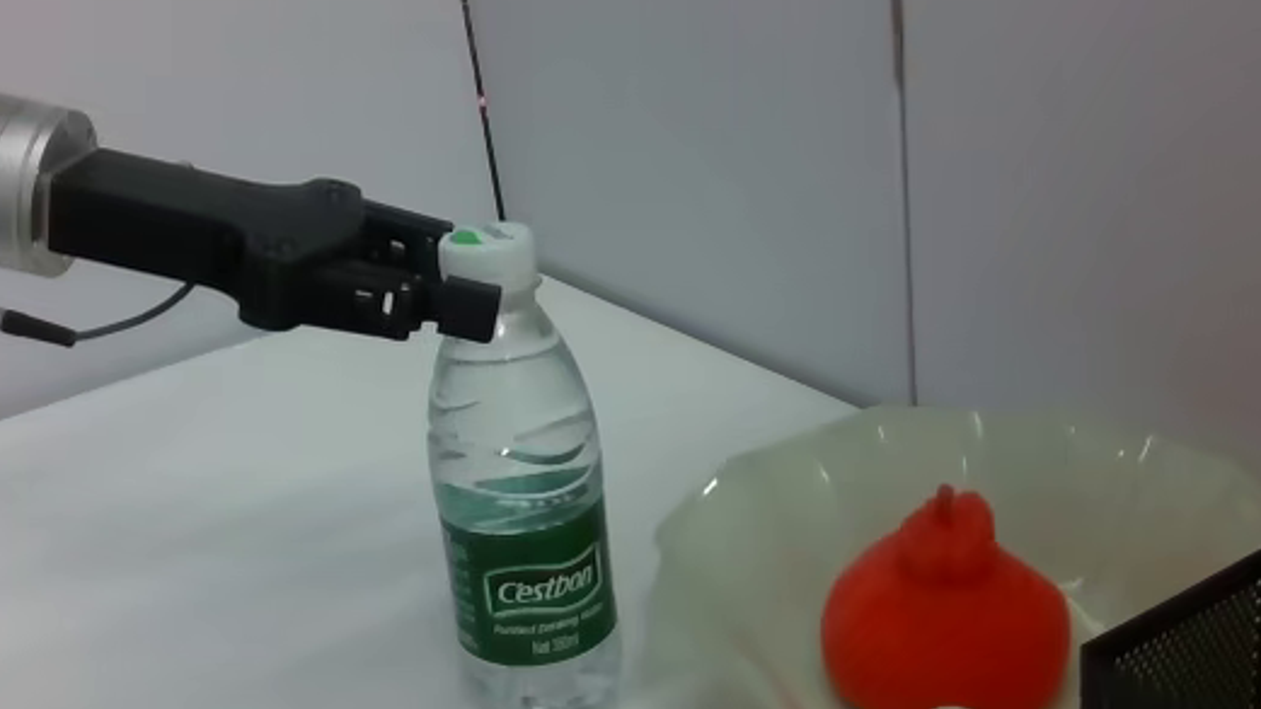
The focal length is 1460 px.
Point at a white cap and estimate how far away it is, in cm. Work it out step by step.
Pixel: (494, 255)
Edge pixels: (439, 258), (536, 258)
Span in the image = 536 - 439 = 97 px
Actual span ≈ 3.1 cm
Distance = focal length × actual span / span in the image = 1460 × 3.1 / 97 = 46.7 cm
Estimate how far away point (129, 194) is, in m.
0.460
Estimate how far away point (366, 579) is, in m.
0.644
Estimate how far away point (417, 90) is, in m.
0.959
